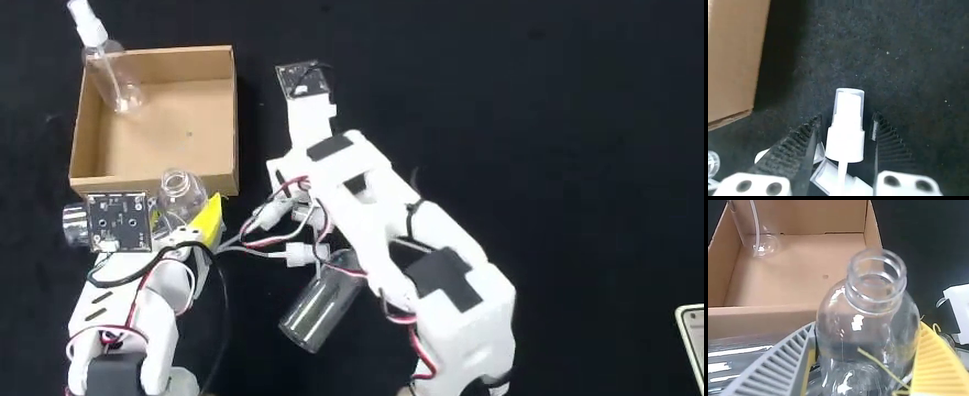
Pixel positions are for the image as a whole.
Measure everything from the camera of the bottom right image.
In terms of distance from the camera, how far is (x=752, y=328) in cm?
22.4

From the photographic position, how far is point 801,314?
0.683 feet

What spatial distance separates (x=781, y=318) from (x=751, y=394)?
0.427 feet

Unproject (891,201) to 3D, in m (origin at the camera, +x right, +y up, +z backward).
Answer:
(0.080, 0.144, -0.376)

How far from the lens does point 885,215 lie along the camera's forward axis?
35.7 cm

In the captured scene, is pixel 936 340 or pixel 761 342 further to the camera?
pixel 761 342

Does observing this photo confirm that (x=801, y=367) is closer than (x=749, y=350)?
Yes

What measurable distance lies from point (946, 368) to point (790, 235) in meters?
0.274

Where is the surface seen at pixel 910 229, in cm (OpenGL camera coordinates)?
(9.7, 9.2, -34.1)

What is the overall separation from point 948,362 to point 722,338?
19.1 cm

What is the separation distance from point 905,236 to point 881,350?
264 mm

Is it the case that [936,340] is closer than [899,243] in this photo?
Yes

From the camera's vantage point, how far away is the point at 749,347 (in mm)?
222

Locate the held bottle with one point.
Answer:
(871, 300)

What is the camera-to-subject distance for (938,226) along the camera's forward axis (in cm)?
34.5

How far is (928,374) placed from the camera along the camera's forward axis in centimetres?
9.1

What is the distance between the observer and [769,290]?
10.95 inches

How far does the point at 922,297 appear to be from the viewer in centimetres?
27.8
